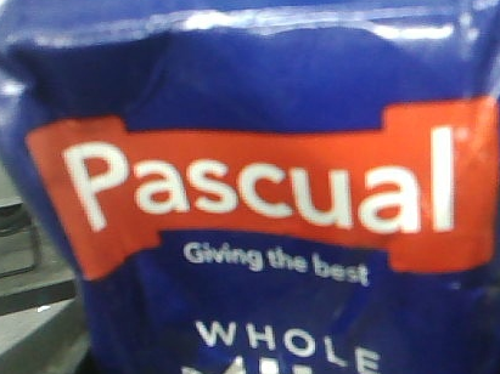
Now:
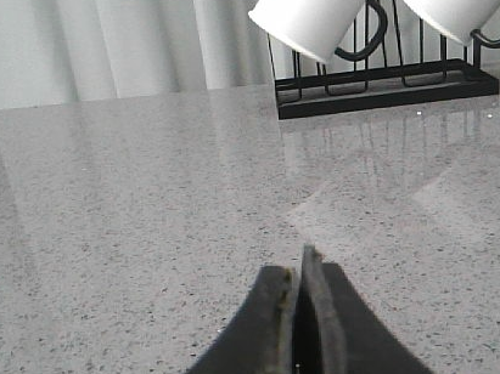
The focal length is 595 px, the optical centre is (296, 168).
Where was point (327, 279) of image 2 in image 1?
on the gripper
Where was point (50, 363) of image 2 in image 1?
out of view
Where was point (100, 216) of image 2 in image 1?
out of view
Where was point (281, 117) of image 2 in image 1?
out of view
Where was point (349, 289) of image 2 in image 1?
on the gripper
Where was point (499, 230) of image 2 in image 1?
out of view
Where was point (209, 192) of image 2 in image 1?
out of view
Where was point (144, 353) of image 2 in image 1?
out of view
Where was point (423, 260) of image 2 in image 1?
out of view
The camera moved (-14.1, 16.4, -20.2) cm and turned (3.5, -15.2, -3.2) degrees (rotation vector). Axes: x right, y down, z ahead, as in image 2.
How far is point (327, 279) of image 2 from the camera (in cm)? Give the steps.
Match in image 1: it moves with the camera, so can't triangulate
Depth ≈ 11.3 cm
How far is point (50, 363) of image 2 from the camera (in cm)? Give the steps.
Match in image 1: out of view, so can't triangulate
Depth ≈ 26.9 cm
